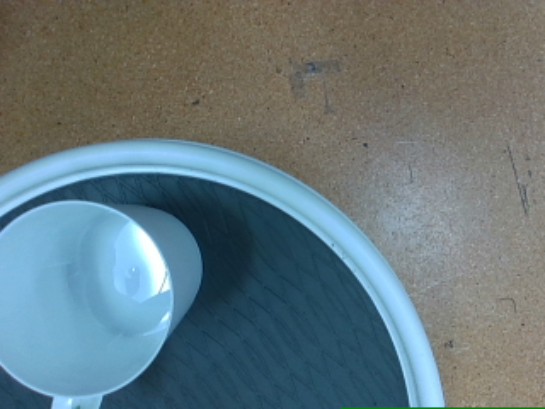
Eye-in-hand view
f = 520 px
Find the distance between the empty cup at x=94, y=299 and the camera. Reply in plain English.
The empty cup at x=94, y=299 sits about 26.0 centimeters away.
Work out which of the spot at x=4, y=97 and the spot at x=421, y=392 is closer to the camera. Reply in plain English.
The spot at x=421, y=392, by the look of it.
In the actual world, the empty cup at x=94, y=299 is how far from the spot at x=4, y=97? Reply in plain English.
That's roughly 27.7 centimeters.
What's the depth to the spot at x=295, y=46? Reply in plain English.
The spot at x=295, y=46 sits about 44.9 centimeters away.
How far is the spot at x=353, y=333 from me, looking through this camera? Reply in plain English.
Its depth is about 26.6 centimeters.
How far into the scene is the spot at x=234, y=161, counting from the camera? Reply in plain English.
Maybe 26.1 centimeters.
Calculate the distance from the spot at x=295, y=46 to the spot at x=421, y=392. Reply in plain English.
Best guess: 30.3 centimeters.
